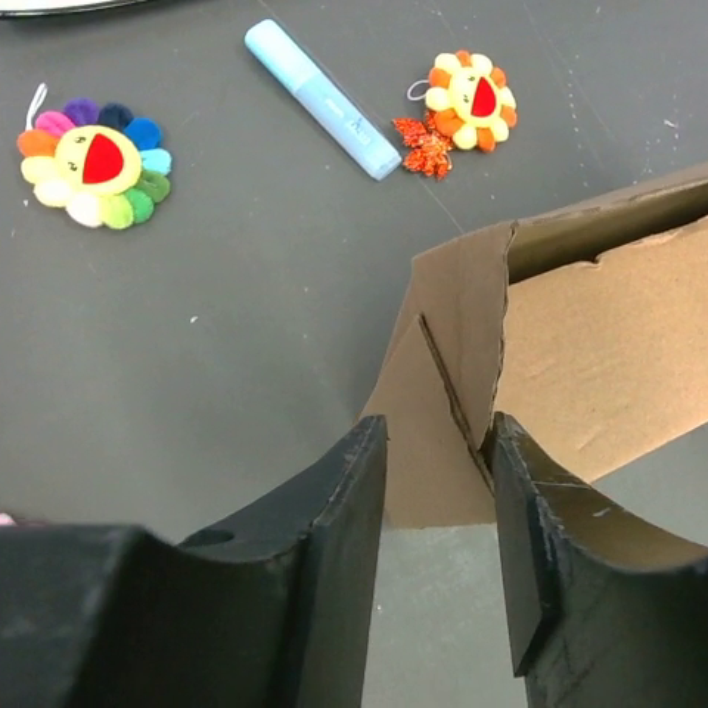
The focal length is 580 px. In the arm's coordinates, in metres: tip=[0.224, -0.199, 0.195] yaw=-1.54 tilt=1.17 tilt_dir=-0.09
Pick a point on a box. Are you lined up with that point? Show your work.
Box: at (618, 317)
Where the gripper would land if it went straight down: (351, 477)
Error right in the picture ≈ 0.055 m
Error up in the picture ≈ 0.035 m
Picture right, in the arm's axes = (cos(yaw), sin(yaw)) = (cos(-1.54), sin(-1.54)) = (0.031, -1.000)
Picture up, in the arm's axes = (-sin(yaw), cos(yaw)) = (1.000, 0.031)
Move = error right · picture right + error up · picture up = 0.055 · (0.031, -1.000) + 0.035 · (1.000, 0.031) = (0.037, -0.054) m
Goal = tip + move = (0.224, -0.199) + (0.037, -0.054) = (0.261, -0.253) m
Length of the move = √(0.037² + (-0.054)²) = 0.065 m
Lined up (within 0.02 m)? 0.065 ≥ 0.02, so no
